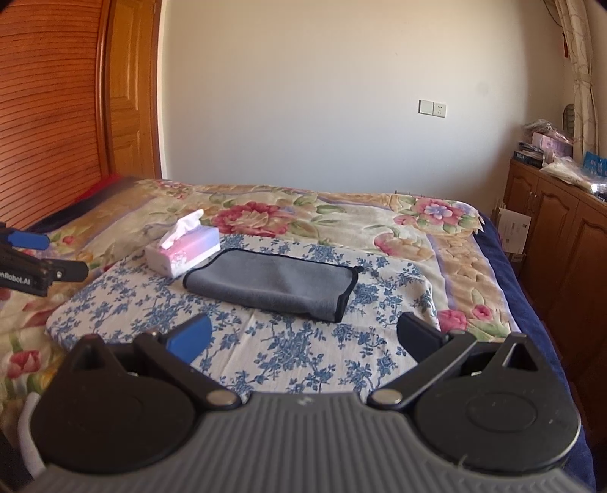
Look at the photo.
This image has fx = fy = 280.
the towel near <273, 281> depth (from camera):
502 mm
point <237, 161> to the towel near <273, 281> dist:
1548 mm
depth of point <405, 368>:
341 mm
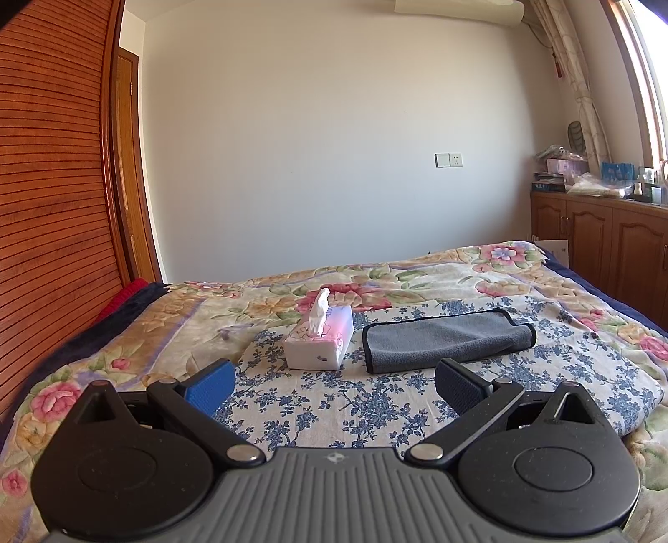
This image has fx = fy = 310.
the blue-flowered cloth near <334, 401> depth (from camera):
409 mm
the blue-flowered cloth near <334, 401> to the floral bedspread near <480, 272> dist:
736 mm
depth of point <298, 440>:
340 mm
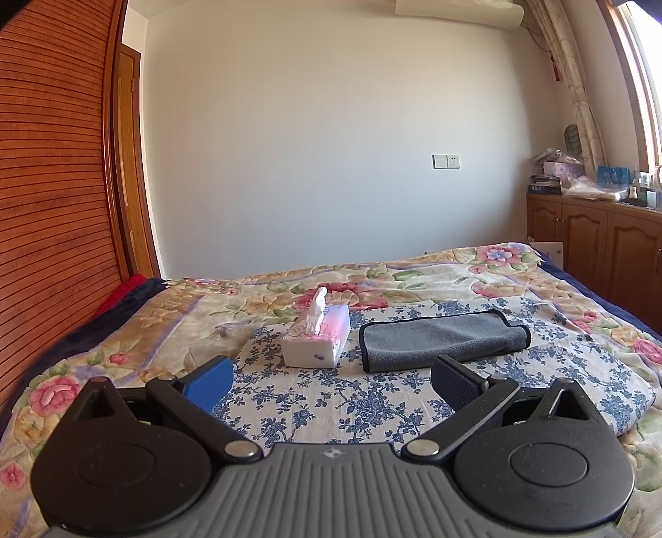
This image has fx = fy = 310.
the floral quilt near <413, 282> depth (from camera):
934 mm
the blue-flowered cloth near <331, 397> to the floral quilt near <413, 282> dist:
603 mm
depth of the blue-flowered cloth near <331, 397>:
413 mm
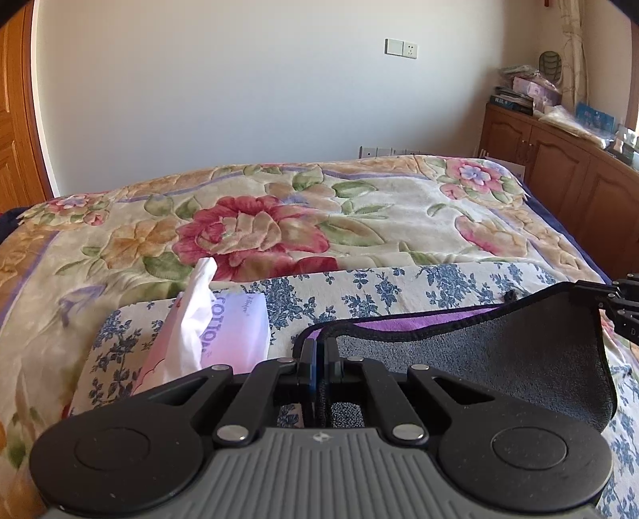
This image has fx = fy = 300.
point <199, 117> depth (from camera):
1157 mm
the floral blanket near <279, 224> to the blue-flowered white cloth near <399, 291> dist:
254 mm
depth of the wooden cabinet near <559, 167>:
945 mm
